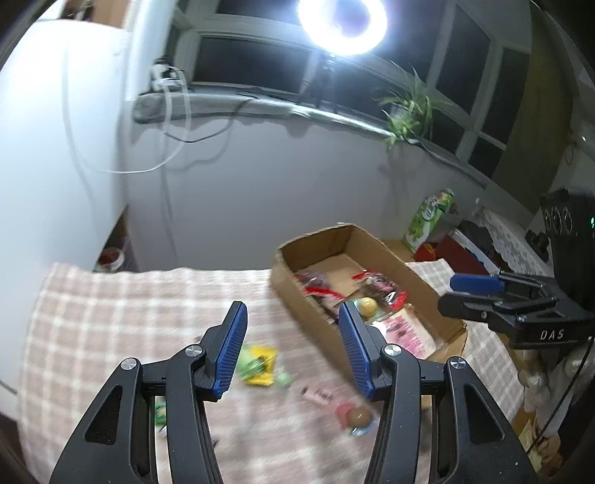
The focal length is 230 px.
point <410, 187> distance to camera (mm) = 791
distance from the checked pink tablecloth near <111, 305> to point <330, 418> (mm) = 288
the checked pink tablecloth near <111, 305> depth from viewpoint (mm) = 213
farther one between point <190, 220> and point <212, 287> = point <190, 220>
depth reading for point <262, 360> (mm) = 221
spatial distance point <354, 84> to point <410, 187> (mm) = 853
